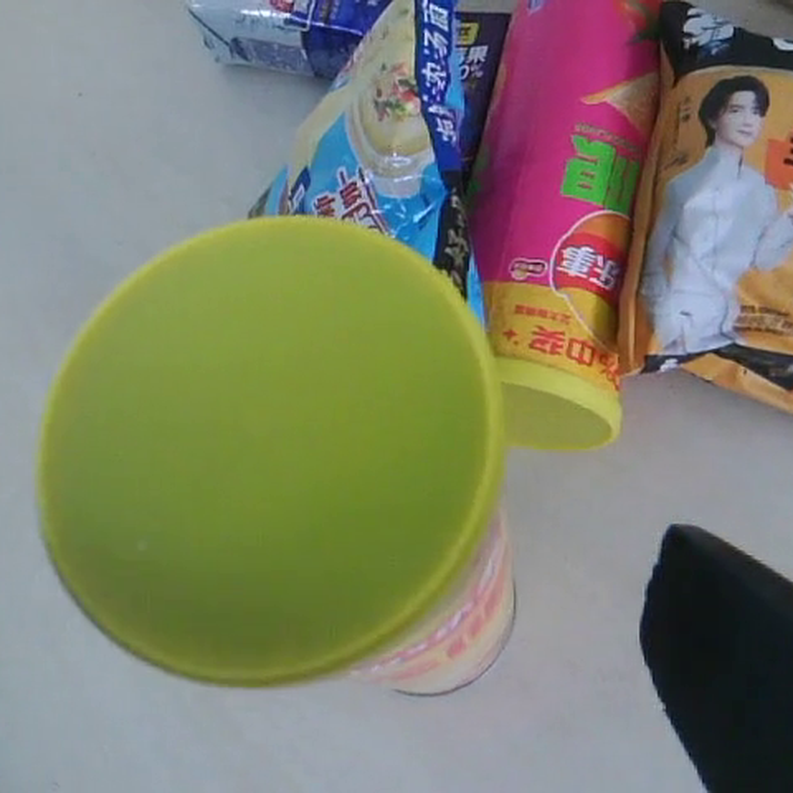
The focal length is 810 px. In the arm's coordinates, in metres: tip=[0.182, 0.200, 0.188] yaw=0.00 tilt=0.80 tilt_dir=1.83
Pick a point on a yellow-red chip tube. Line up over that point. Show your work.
Yellow-red chip tube: pixel (271, 445)
Where the gripper would land: (315, 577)
Error right in the picture ≈ -0.003 m
Error up in the picture ≈ 0.016 m
Picture right, in the arm's axes = (cos(yaw), sin(yaw)) = (cos(0.00), sin(0.00)) = (1.000, 0.000)
Picture up, in the arm's axes = (-sin(yaw), cos(yaw)) = (0.000, 1.000)
Move = error right × picture right + error up × picture up = -0.003 × (1.000, 0.000) + 0.016 × (0.000, 1.000) = (-0.003, 0.016) m
Target = tip + move = (0.182, 0.200) + (-0.003, 0.016) = (0.179, 0.216) m
Distance to move = √((-0.003)² + 0.016²) = 0.016 m
Lined up before the move (within 0.02 m)? 0.016 < 0.02, so yes
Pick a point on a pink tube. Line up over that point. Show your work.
Pink tube: pixel (564, 182)
Where the gripper would land: (315, 577)
Error right in the picture ≈ 0.056 m
Error up in the picture ≈ 0.156 m
Picture right, in the arm's axes = (cos(yaw), sin(yaw)) = (cos(0.00), sin(0.00)) = (1.000, 0.000)
Picture up, in the arm's axes = (-sin(yaw), cos(yaw)) = (0.000, 1.000)
Move = error right × picture right + error up × picture up = 0.056 × (1.000, 0.000) + 0.156 × (0.000, 1.000) = (0.056, 0.156) m
Target = tip + move = (0.182, 0.200) + (0.056, 0.156) = (0.238, 0.356) m
Distance to move = √(0.056² + 0.156²) = 0.166 m
Lined up before the move (within 0.02 m)? 0.166 ≥ 0.02, so no
